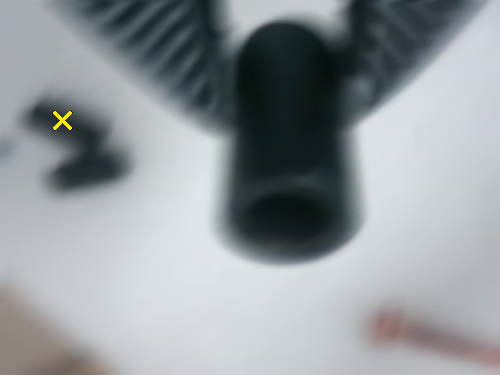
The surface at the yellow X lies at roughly 33.5 centimeters from the camera.
